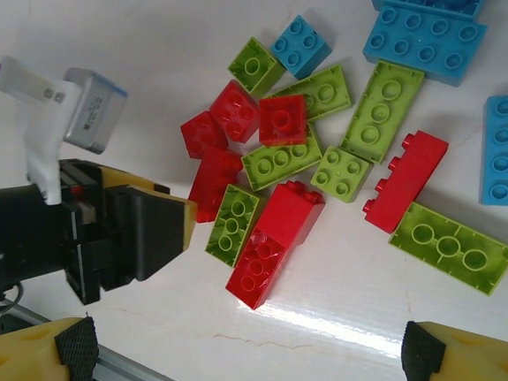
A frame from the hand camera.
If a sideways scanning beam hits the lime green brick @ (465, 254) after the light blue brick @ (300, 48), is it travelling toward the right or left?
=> right
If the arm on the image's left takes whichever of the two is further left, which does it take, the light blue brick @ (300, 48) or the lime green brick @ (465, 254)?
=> the light blue brick
